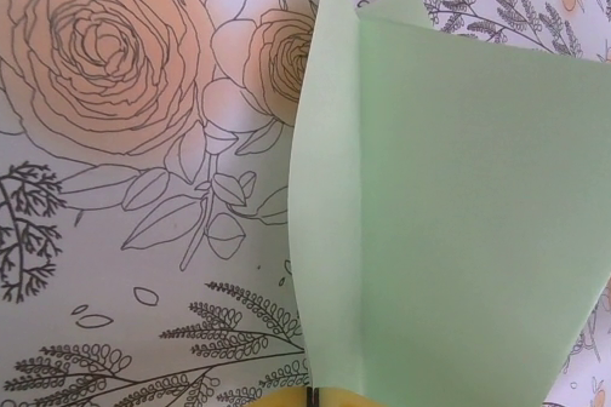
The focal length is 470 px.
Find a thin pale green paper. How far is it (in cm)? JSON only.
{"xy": [508, 171], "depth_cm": 9.6}
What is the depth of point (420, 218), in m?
0.106
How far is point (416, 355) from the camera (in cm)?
11.1
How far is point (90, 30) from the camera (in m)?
0.082
